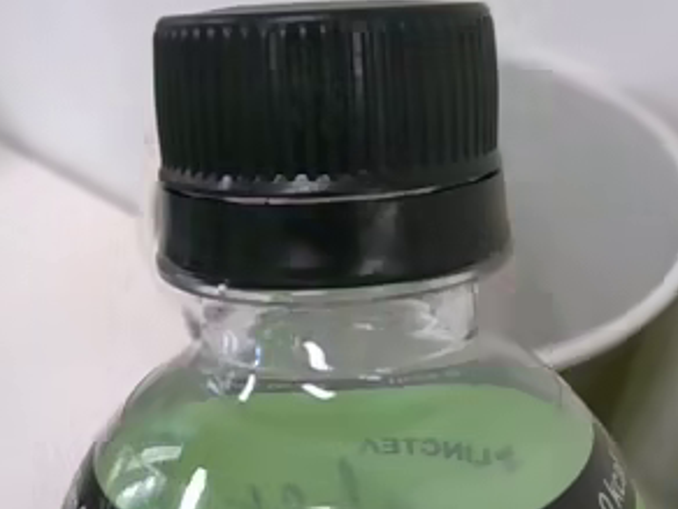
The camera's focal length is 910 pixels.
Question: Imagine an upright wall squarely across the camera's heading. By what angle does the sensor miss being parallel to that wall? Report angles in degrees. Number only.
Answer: 40

